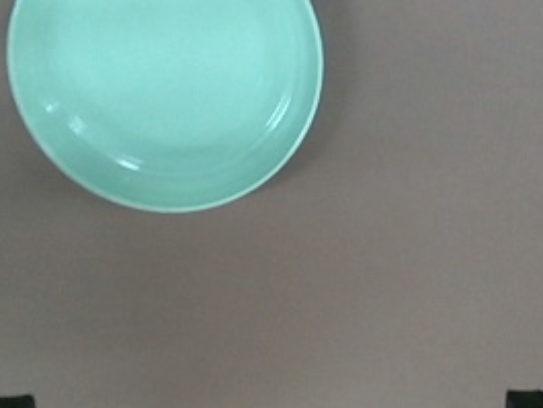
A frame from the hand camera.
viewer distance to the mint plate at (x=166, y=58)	52.0cm
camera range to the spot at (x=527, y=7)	49.4cm
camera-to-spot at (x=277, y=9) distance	50.1cm
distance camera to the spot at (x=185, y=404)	62.3cm
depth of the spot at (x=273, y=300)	58.6cm
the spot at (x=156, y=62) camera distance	52.1cm
